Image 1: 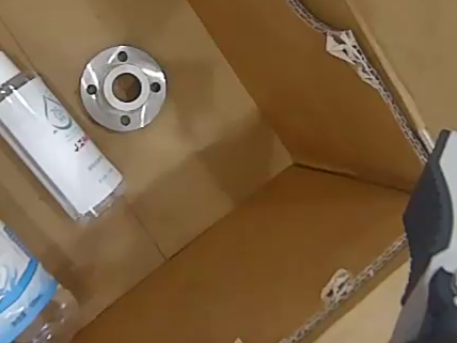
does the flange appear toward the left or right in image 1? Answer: left
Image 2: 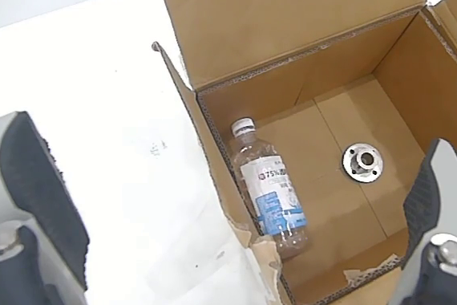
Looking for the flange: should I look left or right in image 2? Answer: right
